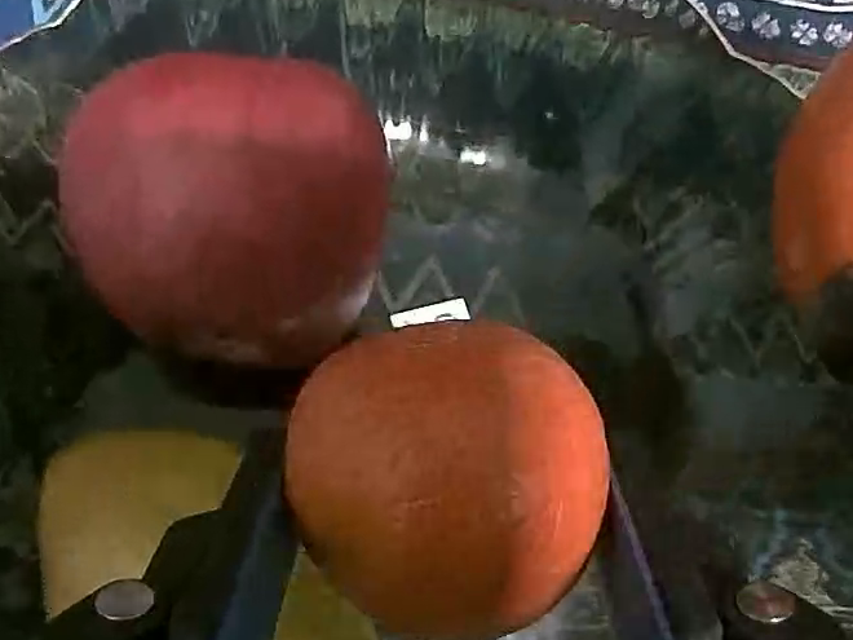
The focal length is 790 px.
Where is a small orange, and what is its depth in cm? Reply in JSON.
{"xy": [447, 455], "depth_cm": 9.0}
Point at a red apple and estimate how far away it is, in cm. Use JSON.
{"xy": [219, 186], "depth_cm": 13.6}
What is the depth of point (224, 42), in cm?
21.1
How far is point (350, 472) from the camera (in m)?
0.091
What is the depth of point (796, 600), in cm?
7.5
